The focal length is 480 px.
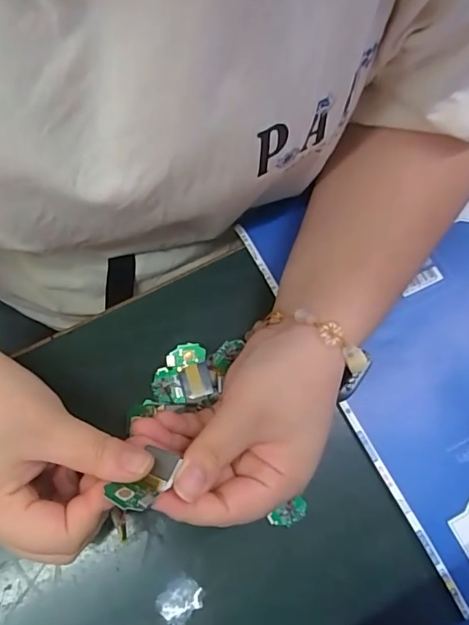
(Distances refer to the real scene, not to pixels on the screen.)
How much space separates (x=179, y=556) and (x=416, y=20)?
30.8cm

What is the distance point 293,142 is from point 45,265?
0.22 m

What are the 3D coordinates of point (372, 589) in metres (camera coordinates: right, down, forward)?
(0.083, 0.169, 0.288)

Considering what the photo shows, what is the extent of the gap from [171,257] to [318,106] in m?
0.19

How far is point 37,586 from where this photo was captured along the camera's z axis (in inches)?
10.29

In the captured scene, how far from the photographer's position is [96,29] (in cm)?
21.3

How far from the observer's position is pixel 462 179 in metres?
0.33

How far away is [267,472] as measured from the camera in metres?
0.24

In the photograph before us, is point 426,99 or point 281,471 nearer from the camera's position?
point 281,471

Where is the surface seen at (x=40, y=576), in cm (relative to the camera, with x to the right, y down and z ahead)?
(-11.5, 15.7, 26.4)

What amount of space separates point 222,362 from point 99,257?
0.449 feet

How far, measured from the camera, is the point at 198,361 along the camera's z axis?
0.31 meters

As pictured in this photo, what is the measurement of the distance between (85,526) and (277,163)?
20.8 cm

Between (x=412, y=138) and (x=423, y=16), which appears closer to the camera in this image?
(x=423, y=16)

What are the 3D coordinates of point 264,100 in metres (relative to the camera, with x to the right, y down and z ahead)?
(0.012, -0.095, 0.232)

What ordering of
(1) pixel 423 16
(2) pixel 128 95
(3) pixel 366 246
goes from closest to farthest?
(2) pixel 128 95 < (1) pixel 423 16 < (3) pixel 366 246

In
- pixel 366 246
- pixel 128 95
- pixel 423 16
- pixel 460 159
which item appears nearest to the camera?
pixel 128 95

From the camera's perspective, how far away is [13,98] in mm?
208

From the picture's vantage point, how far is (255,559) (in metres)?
0.28

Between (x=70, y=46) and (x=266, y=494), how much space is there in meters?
0.22

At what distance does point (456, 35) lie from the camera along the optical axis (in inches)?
10.15

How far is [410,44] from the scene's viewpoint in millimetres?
265

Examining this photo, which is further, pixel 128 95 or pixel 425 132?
pixel 425 132
